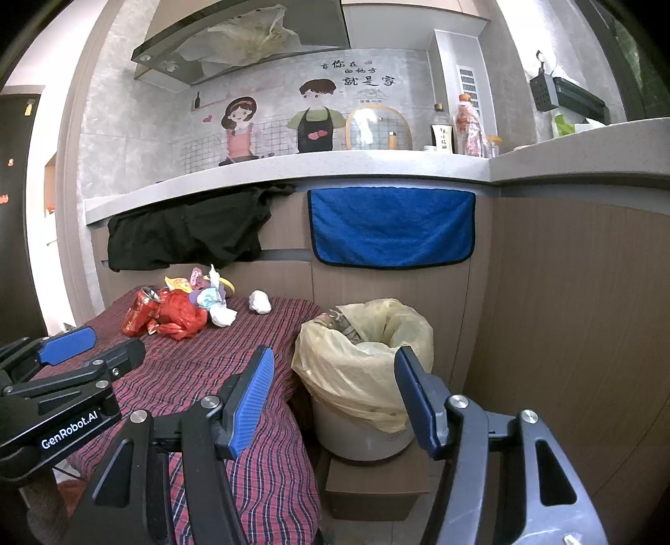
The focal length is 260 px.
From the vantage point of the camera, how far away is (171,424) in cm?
6.5

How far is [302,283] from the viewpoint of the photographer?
0.605 meters

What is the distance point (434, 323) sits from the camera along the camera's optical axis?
1.921 feet

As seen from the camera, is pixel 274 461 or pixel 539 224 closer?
pixel 274 461

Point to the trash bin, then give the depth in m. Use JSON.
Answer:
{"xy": [364, 403], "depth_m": 0.375}

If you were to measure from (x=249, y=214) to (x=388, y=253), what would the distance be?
31.4 centimetres

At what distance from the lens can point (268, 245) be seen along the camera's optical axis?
1.937ft

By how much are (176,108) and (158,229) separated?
104.1 cm

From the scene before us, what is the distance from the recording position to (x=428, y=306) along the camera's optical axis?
0.575m

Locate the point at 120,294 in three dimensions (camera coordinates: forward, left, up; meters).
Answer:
(0.736, 0.815, -0.040)

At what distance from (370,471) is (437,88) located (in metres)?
1.338

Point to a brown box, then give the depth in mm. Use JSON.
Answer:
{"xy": [372, 485], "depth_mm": 390}

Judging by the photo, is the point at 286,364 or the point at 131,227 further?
the point at 131,227

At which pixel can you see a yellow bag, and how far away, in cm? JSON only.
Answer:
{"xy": [335, 360], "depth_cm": 38.1}

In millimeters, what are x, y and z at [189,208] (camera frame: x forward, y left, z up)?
(570, 371, 195)

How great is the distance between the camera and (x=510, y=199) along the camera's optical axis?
1.322ft

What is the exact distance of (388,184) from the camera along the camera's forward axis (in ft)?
1.703

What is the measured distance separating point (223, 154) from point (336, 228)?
945mm

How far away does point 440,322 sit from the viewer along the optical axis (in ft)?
1.913

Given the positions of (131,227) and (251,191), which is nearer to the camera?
(251,191)

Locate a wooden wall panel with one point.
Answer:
(566,336)
